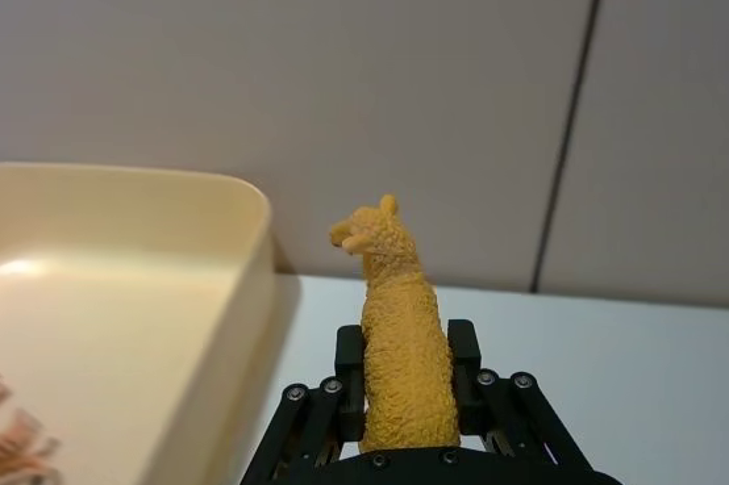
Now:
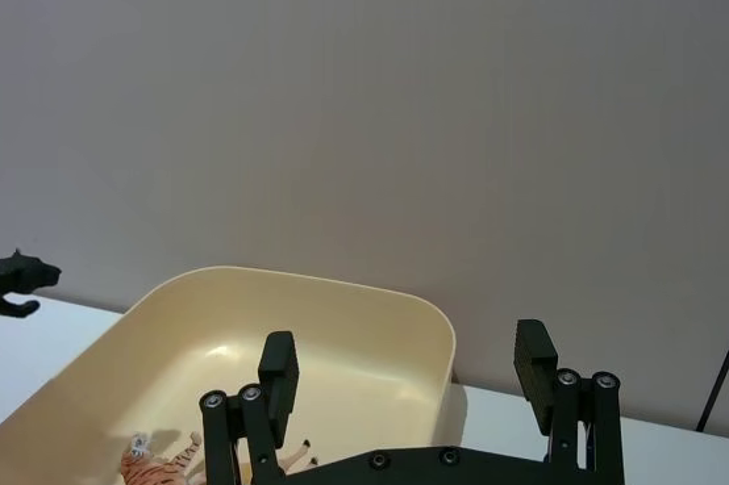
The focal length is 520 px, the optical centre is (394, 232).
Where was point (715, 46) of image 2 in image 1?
out of view
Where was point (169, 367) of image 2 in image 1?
out of view
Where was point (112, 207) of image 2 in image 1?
out of view
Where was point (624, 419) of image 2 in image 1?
[459, 292]
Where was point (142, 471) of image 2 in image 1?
out of view
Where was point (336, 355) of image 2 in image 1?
[153, 258]
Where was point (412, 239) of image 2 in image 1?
[211, 105]
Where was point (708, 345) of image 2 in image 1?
[527, 197]
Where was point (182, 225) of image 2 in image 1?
out of view
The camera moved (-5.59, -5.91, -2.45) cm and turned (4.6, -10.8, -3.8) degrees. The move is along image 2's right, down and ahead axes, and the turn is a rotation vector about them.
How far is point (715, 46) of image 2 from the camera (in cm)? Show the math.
Match in image 1: out of view, so can't triangulate
Estimated depth ≈ 22.7 cm
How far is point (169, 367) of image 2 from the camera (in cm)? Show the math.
Match in image 1: out of view, so can't triangulate
Estimated depth ≈ 41.9 cm
